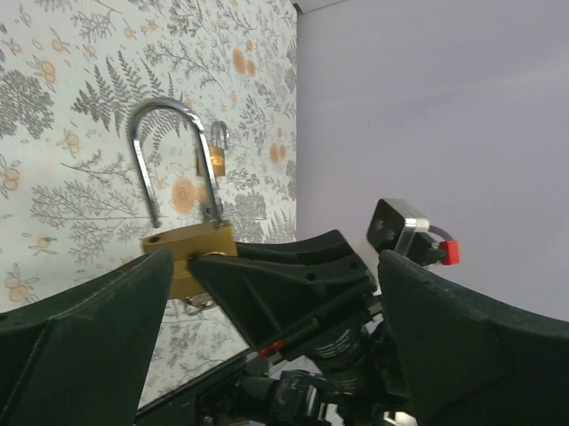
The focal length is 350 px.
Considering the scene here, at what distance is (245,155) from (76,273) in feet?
1.101

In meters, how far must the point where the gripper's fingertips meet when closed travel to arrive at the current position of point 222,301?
0.094

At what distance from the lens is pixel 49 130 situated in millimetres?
288

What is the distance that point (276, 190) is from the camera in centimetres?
68.7

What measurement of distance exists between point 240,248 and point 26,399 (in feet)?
0.582

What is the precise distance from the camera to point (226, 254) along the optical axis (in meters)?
0.227

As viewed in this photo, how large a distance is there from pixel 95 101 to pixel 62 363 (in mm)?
315

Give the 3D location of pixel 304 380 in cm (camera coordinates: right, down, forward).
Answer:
(3.7, 22.4, 47.4)

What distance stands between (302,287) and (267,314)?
0.031m

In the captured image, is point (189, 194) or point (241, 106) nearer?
point (189, 194)

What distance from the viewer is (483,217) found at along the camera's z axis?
0.656m

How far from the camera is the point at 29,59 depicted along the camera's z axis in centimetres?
27.5

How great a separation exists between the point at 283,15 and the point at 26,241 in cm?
67.2

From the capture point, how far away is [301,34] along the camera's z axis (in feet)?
2.724

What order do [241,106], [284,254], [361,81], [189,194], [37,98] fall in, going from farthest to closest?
[361,81] > [241,106] > [189,194] > [37,98] > [284,254]

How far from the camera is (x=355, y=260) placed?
0.247 m

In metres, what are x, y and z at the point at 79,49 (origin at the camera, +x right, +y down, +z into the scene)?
(-0.180, -0.152, 0.313)

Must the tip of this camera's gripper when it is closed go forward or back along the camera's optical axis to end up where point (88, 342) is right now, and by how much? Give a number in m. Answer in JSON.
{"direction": "back", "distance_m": 0.064}

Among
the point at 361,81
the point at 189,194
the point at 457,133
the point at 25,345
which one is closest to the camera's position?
the point at 25,345

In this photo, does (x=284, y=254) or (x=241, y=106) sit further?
(x=241, y=106)

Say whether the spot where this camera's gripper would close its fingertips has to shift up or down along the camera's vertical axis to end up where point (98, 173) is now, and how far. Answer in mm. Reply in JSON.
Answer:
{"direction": "up", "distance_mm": 59}

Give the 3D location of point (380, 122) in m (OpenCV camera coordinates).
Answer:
(0.221, -0.200, 0.743)

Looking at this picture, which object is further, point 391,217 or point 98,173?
point 98,173

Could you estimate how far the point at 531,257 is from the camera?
621 mm

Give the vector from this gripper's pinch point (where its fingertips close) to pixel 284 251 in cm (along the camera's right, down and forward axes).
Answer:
(0.7, 0.8, 11.0)

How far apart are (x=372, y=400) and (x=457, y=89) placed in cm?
62.6

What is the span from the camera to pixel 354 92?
770 mm
